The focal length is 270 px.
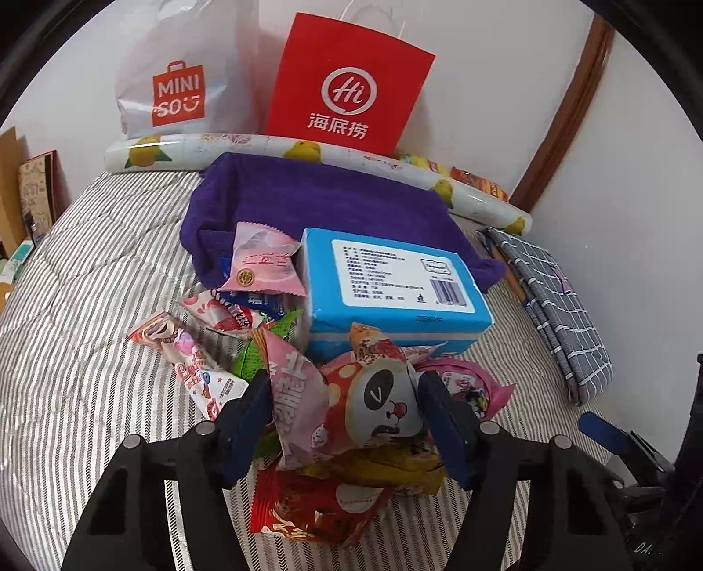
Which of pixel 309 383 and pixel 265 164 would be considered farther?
pixel 265 164

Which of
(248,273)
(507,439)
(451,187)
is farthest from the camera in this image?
(451,187)

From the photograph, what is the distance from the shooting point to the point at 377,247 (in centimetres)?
21.3

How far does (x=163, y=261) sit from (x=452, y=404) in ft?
0.851

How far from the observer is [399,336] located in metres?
0.191

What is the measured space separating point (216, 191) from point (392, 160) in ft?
0.931

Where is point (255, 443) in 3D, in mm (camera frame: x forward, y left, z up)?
(82, 32, -49)

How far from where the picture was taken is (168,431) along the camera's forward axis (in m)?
0.129

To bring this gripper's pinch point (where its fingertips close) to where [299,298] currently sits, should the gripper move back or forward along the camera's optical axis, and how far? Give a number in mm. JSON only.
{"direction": "forward", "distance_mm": 43}

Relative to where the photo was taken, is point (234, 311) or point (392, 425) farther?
point (234, 311)

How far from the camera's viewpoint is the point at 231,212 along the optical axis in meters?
0.270

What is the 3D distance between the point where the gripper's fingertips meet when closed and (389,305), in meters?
0.064

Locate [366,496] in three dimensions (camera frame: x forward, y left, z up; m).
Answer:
(0.111, -0.010, -0.096)

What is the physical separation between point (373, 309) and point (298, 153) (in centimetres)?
29.1

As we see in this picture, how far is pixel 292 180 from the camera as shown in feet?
1.152

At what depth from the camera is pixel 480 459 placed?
0.063 metres

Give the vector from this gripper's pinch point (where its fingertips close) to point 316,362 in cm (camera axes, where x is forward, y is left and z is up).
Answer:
(6.5, 2.2, -0.8)

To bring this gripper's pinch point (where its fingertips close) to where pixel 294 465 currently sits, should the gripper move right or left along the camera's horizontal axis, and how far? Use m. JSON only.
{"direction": "left", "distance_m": 0.023}

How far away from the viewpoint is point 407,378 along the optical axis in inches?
4.27

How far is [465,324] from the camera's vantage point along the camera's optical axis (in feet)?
0.652

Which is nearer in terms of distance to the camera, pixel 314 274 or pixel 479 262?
pixel 314 274

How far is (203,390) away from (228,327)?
5.1 cm

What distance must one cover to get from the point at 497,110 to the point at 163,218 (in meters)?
0.718

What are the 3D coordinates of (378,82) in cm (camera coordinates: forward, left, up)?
(30.9, -4.8, 34.3)

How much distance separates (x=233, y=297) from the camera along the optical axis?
0.168m

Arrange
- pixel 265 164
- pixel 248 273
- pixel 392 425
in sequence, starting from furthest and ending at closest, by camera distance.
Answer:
1. pixel 265 164
2. pixel 248 273
3. pixel 392 425

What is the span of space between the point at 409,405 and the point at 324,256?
120 millimetres
